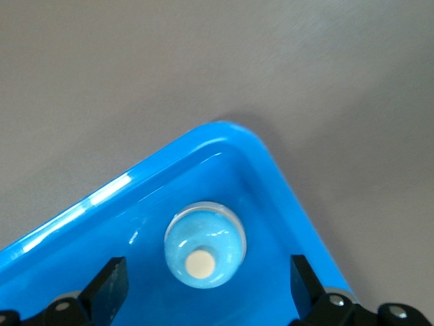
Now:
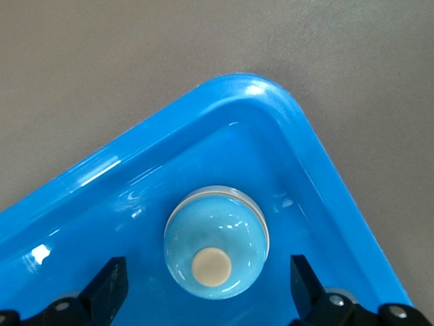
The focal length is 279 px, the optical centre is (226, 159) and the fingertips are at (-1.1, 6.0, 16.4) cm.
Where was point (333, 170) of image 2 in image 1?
[289, 191]
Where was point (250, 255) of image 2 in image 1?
[229, 254]
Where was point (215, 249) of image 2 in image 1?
[203, 251]
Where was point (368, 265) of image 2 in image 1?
[315, 258]
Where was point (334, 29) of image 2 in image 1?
[295, 81]
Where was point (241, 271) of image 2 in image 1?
[223, 267]
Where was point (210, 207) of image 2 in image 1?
[199, 220]
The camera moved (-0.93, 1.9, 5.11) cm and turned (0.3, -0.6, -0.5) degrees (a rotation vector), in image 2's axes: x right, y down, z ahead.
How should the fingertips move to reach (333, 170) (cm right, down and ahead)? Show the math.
Same point in image 1: (289, 191)
Lens distortion: small
Corrected for the turn = (289, 191) rotated by (-0.3, 0.6, 0.5) degrees = (292, 193)
Shift in x = 292 - 333 = -41 px
Pixels from centre = 292 - 226 = 66 px
Depth = (focal length * move right - pixels from centre * move ahead) / shift = (279 * (-0.93) - 66 * 5.11) / (-41) = (-259.47 - 337.26) / (-41) = -596.73 / (-41) = 14.6 cm
Right of the camera = (x - centre x) * depth / focal length = (333 - 226) * 14.6 / 279 = 5.6 cm
Down from the camera = (y - centre y) * depth / focal length = (170 - 159) * 14.6 / 279 = 0.6 cm
Offset = (right, down, depth) - fingertips = (5.6, 0.6, 14.6) - (-1.1, 6.0, 16.4) = (6.7, -5.4, -1.8) cm
Would closing now pinch that exact spot? no
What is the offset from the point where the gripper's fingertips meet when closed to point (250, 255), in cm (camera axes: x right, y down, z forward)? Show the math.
Same point in image 1: (229, 254)
Lens distortion: small
Corrected for the turn = (229, 254) rotated by (-0.3, 0.6, 0.5) degrees = (231, 256)
Shift in x = 231 - 250 = -19 px
Pixels from centre = 231 - 226 = 5 px
Depth = (focal length * move right - pixels from centre * move ahead) / shift = (279 * (-0.93) - 5 * 5.11) / (-19) = (-259.47 - 25.55) / (-19) = -285.02 / (-19) = 15.0 cm
Right of the camera = (x - centre x) * depth / focal length = (250 - 226) * 15.0 / 279 = 1.3 cm
Down from the camera = (y - centre y) * depth / focal length = (255 - 159) * 15.0 / 279 = 5.2 cm
Offset = (right, down, depth) - fingertips = (1.3, 5.2, 15.0) - (-1.1, 6.0, 16.4) = (2.4, -0.8, -1.4) cm
Would closing now pinch that exact spot? maybe
